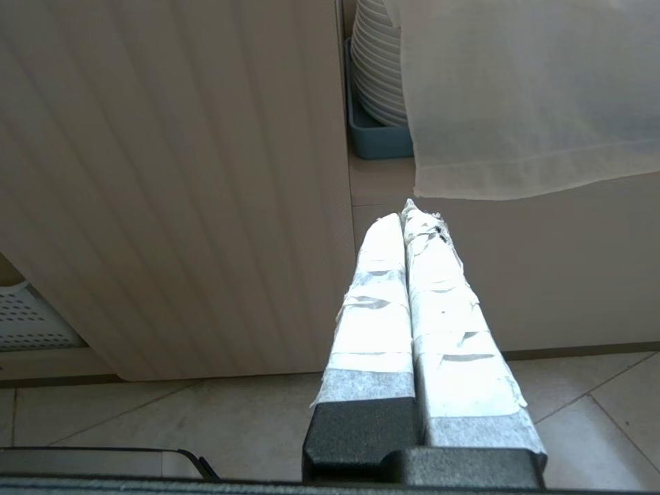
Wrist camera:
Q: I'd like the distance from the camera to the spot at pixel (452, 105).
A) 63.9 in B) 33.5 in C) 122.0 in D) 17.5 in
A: D
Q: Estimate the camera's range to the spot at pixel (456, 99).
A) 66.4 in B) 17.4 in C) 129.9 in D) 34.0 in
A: B
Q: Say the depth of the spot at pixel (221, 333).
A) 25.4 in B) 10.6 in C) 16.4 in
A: A
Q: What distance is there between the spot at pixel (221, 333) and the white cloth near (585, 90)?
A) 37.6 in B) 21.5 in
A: B
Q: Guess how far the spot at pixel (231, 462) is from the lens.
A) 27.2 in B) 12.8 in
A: A
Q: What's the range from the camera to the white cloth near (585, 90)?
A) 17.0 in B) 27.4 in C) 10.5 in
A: A
